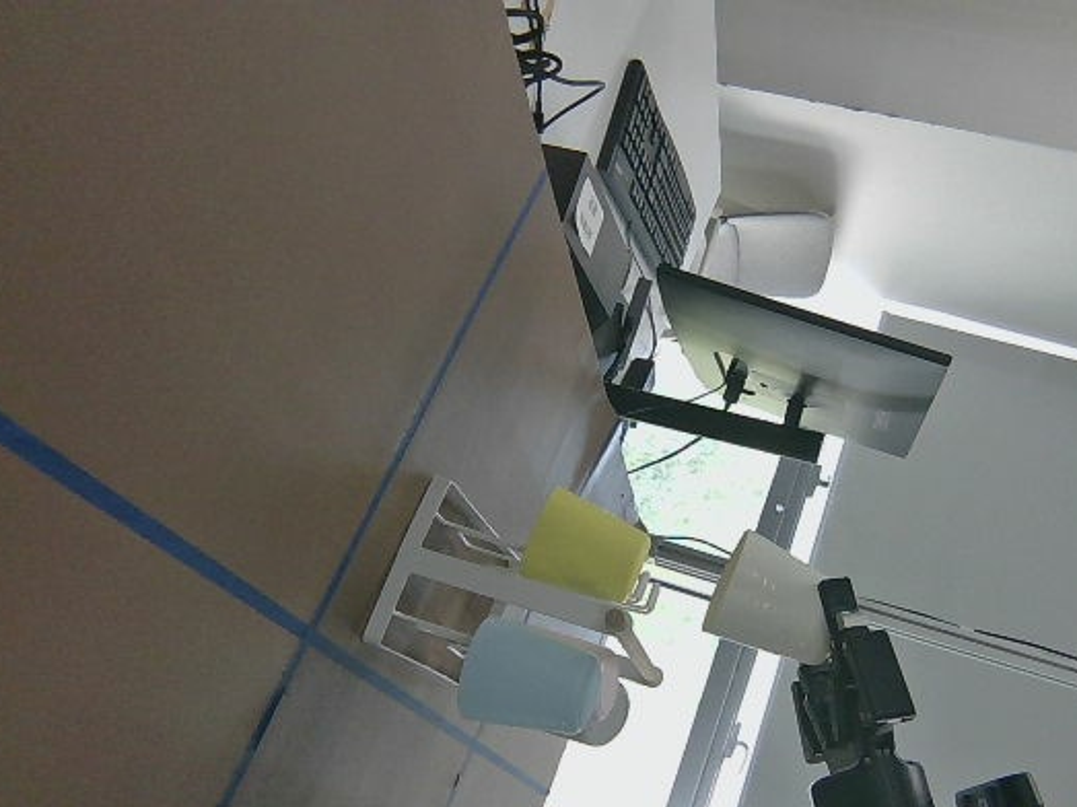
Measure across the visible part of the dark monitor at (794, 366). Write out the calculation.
True size: about 31.2 cm
Endpoints: (674, 328), (927, 408)
Size in the image = sqrt((927 - 674)^2 + (408 - 328)^2) = 265 px
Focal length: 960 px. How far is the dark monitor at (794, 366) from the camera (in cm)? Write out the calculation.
Depth = focal length * true size / size in the image = 960 * 31.2 / 265 = 113.0 cm
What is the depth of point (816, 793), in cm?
62.7
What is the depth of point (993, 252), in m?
2.479
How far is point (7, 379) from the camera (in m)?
0.352
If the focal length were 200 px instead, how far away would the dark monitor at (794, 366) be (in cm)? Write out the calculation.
Depth = focal length * true size / size in the image = 200 * 31.2 / 265 = 23.5 cm
